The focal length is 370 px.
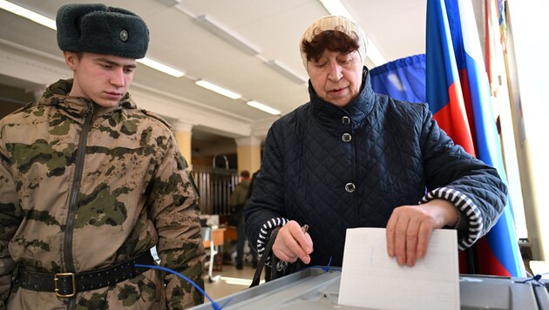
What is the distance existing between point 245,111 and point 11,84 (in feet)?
15.1

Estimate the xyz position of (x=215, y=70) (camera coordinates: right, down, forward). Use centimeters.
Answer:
(-95, -137, 599)

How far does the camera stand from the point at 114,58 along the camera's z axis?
3.52 ft

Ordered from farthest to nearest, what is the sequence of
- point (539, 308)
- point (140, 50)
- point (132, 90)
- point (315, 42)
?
point (132, 90), point (140, 50), point (315, 42), point (539, 308)

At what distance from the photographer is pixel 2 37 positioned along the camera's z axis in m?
4.62

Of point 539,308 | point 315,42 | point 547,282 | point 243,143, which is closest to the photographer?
point 539,308

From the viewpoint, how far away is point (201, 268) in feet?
3.63

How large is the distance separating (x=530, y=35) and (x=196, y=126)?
8.01 m

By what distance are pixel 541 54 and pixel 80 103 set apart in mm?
1661

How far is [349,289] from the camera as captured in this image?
632 millimetres

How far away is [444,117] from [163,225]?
0.99m

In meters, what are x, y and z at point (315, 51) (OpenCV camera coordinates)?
(0.11, -0.27, 0.97)

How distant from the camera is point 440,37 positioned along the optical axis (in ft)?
4.37

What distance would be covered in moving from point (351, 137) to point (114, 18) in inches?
29.8

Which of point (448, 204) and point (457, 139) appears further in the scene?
point (457, 139)

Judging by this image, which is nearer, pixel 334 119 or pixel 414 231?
pixel 414 231

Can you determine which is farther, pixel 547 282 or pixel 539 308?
pixel 547 282

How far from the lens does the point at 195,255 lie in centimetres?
110

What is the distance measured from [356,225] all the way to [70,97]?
862 millimetres

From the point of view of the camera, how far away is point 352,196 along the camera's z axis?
3.16 ft

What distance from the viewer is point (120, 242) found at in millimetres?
987

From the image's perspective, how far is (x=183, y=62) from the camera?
5.64m

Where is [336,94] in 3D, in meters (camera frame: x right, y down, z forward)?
(0.17, -0.16, 1.00)
